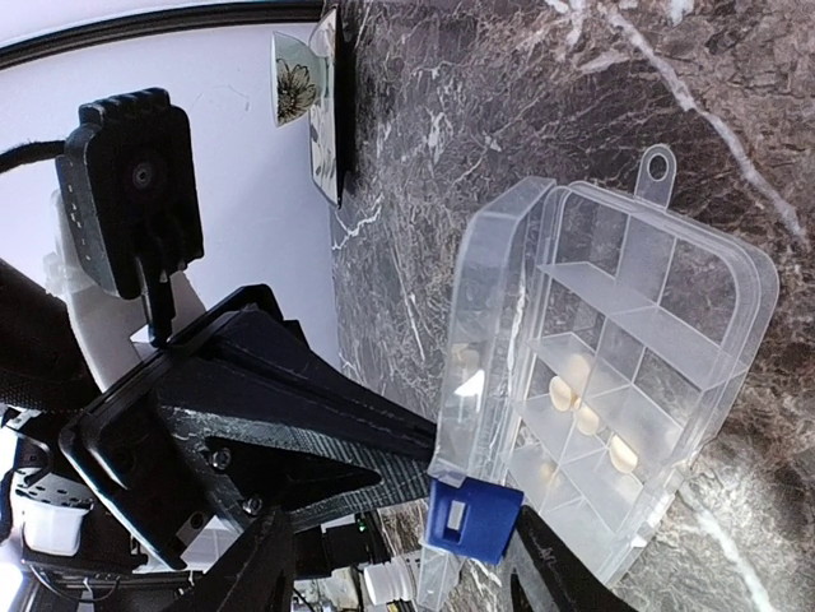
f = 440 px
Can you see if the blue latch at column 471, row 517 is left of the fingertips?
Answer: No
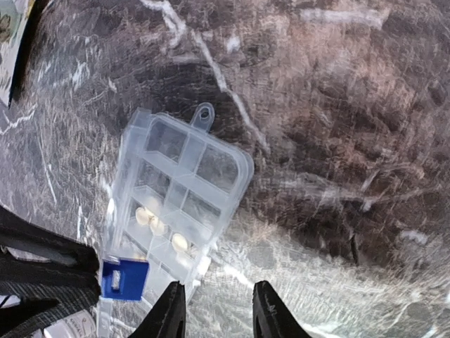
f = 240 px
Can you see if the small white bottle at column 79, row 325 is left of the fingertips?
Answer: Yes
